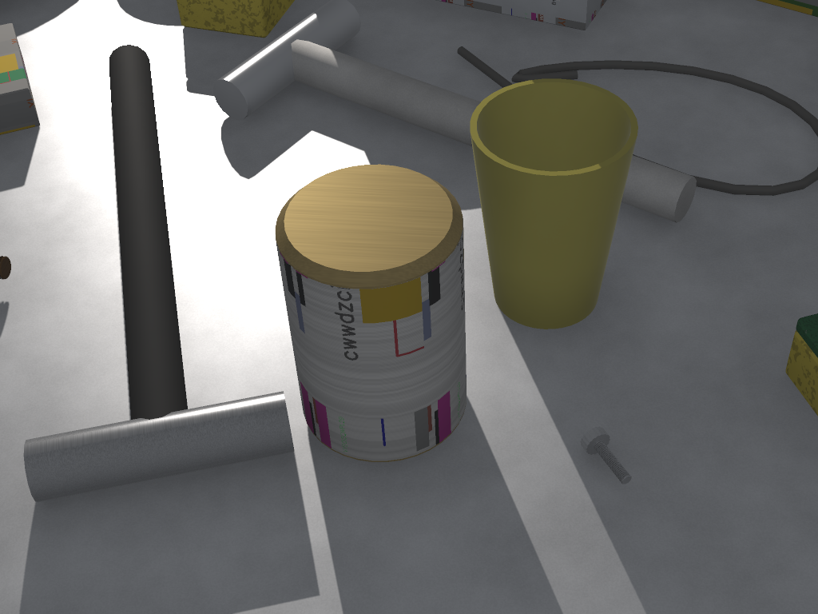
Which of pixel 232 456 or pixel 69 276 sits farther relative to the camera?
pixel 69 276

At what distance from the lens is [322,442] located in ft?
1.717

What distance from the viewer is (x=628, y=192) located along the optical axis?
2.043ft

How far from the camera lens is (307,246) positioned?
0.456 metres

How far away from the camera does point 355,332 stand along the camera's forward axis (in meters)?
0.462

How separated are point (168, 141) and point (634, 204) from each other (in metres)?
0.273

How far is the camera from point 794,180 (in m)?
0.648

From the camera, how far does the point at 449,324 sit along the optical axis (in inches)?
18.88

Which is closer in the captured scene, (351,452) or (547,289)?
(351,452)

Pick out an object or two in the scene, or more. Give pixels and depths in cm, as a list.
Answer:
- can [376,309]: 45.2 cm

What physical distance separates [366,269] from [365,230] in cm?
2.3

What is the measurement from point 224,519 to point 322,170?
24.0 centimetres

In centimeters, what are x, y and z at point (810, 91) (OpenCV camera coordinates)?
(23.7, -12.7, 70.8)

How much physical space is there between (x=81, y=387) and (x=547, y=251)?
225 millimetres

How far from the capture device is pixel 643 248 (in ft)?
2.012

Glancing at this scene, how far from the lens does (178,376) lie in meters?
0.536

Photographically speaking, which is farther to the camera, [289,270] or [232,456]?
[232,456]

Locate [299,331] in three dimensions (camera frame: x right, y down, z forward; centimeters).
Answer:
(-4.4, 1.0, 48.1)
